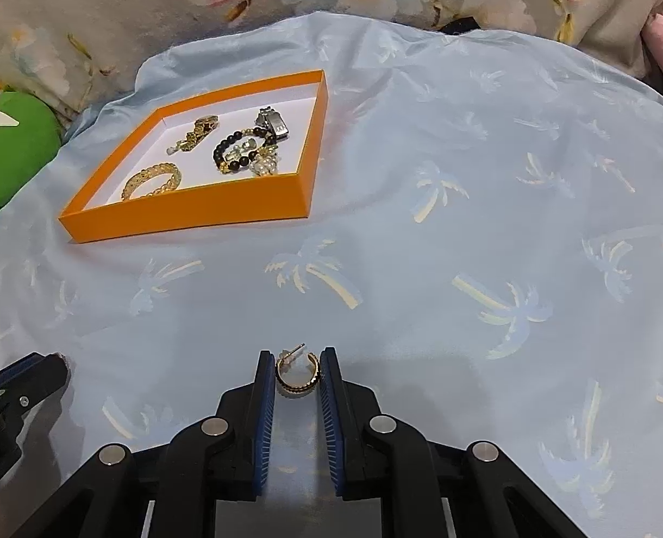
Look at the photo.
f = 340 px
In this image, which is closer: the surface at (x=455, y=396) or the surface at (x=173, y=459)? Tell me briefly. The surface at (x=173, y=459), it seems.
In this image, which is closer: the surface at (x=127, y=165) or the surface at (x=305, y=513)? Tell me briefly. The surface at (x=305, y=513), it seems.
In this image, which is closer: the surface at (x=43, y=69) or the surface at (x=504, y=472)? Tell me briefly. The surface at (x=504, y=472), it seems.
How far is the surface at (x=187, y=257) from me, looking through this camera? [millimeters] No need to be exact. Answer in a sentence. Its depth is about 189 mm.
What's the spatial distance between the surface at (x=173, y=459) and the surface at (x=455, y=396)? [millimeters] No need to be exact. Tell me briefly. Straight line: 100 mm.
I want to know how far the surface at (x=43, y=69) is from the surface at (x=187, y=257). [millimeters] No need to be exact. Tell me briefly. Somewhere around 604 mm.
